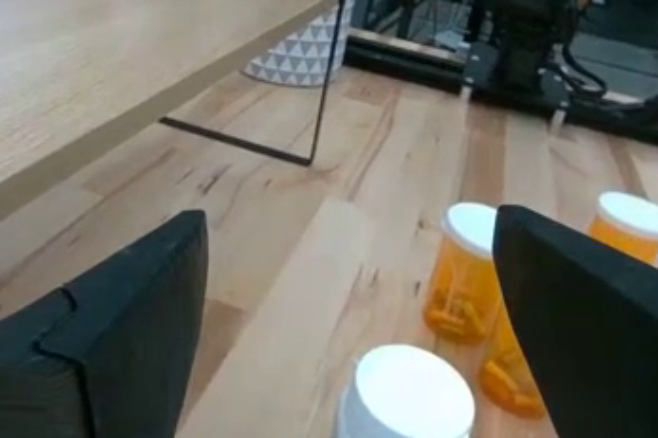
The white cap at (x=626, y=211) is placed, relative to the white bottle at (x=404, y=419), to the right in this shot.
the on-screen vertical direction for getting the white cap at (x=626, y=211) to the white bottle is down
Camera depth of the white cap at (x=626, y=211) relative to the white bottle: farther.
